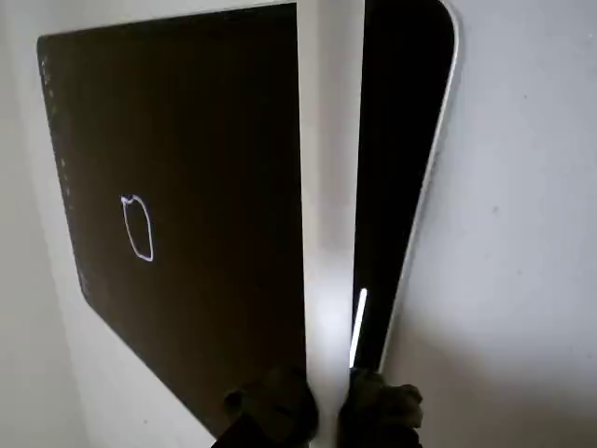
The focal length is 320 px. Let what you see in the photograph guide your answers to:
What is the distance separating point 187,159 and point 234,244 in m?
0.043

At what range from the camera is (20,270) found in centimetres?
36.9

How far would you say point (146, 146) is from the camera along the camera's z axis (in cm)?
16.0

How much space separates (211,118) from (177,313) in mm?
113

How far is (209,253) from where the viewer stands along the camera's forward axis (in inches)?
5.71

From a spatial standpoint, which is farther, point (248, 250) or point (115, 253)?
point (115, 253)

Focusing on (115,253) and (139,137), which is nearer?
(139,137)

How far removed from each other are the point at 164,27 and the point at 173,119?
0.033 meters

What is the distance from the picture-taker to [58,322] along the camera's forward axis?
1.338ft

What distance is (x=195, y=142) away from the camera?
13.1cm

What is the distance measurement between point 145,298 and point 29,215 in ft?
0.805

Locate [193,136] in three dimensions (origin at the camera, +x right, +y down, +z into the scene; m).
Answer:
(-0.032, -0.044, 0.131)

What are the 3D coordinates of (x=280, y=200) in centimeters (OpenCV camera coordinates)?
(0.3, -1.5, 10.7)

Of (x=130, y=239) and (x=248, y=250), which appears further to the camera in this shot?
(x=130, y=239)

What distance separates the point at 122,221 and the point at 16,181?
0.767 feet

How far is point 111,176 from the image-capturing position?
7.86 inches

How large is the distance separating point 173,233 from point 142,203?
3.2 centimetres

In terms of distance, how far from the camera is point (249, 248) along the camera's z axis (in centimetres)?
12.4

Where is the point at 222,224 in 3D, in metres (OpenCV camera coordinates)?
(-0.021, -0.009, 0.133)

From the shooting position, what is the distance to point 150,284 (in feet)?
0.666

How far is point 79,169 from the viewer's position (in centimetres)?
23.6
